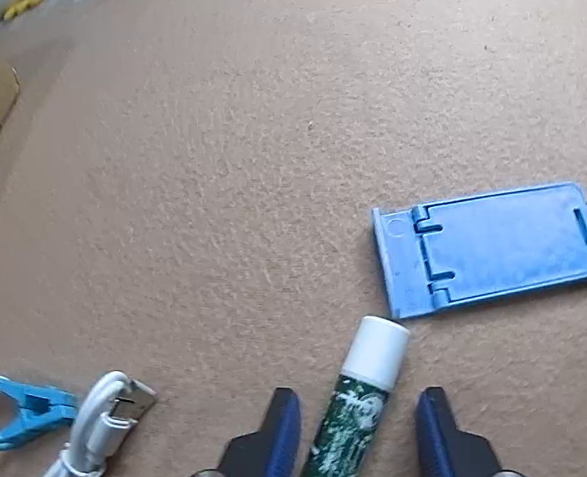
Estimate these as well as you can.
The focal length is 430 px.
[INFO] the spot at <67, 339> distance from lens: 6 in
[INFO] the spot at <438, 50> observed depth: 7 in
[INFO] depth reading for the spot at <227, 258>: 6 in
